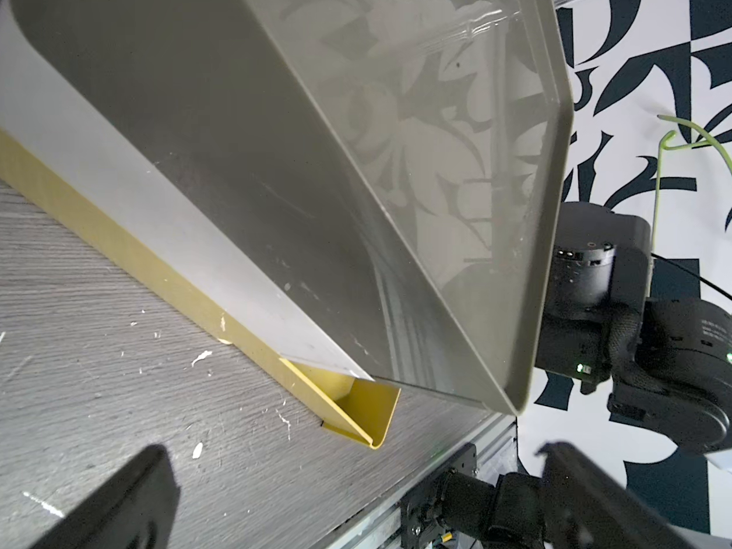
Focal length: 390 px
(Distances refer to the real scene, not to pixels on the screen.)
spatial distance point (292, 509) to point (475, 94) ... 347 mm
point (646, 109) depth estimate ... 671 mm
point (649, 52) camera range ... 665 mm
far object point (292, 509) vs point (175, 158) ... point (292, 509)
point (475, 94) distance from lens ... 152 mm
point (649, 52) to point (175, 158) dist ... 844 mm
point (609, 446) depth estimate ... 727 mm
